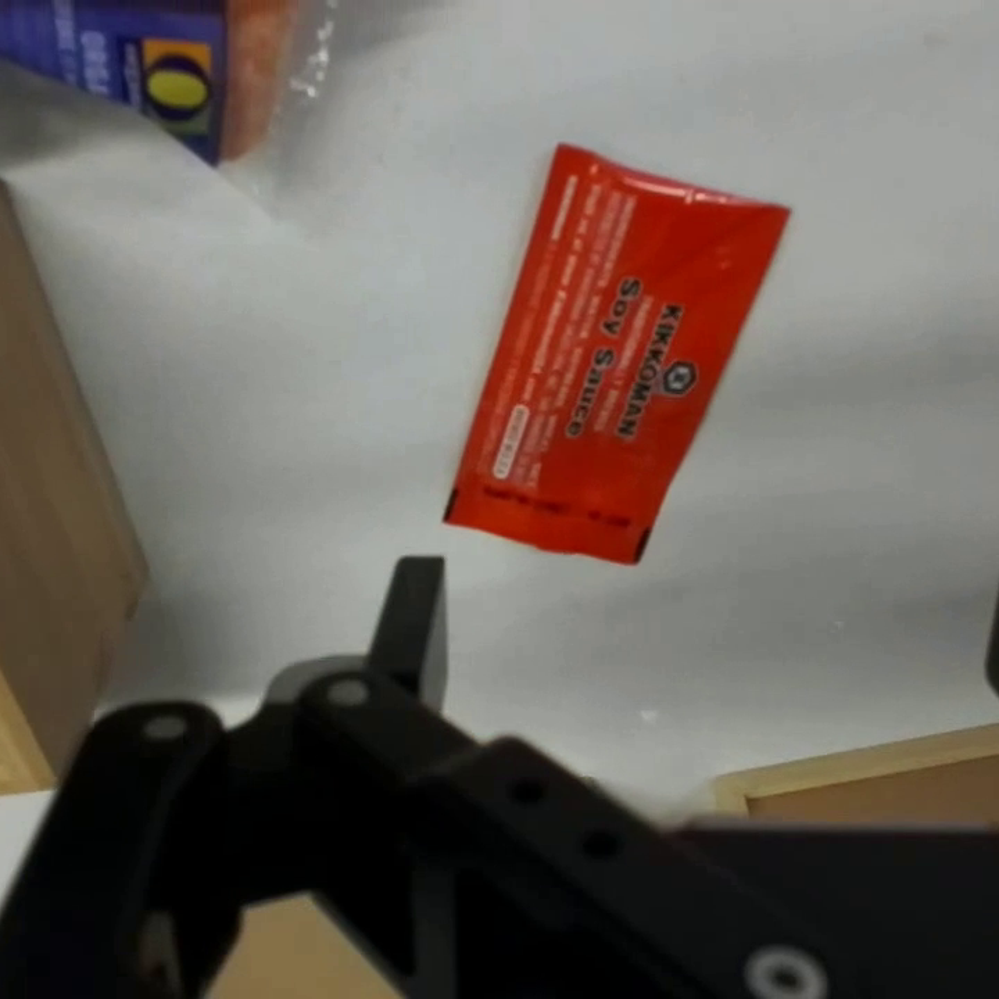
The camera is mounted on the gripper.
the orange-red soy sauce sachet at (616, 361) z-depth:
20.0 cm.
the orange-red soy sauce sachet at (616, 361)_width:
4.5 cm.
